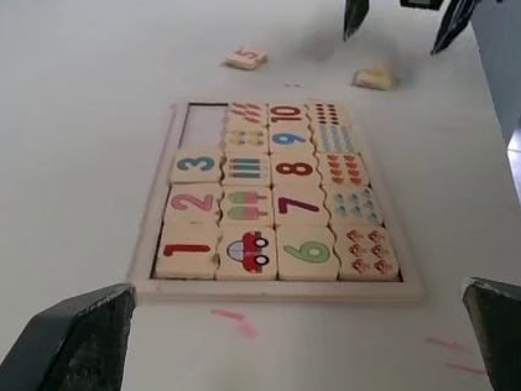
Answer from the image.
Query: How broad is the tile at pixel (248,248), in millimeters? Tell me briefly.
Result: Close to 27 millimetres.
